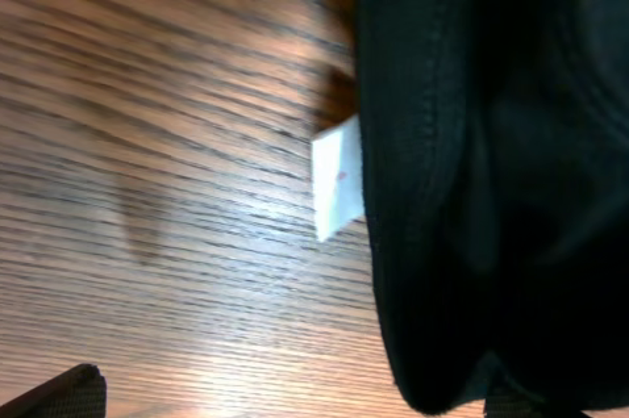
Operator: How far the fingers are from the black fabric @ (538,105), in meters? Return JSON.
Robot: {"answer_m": 0.079}
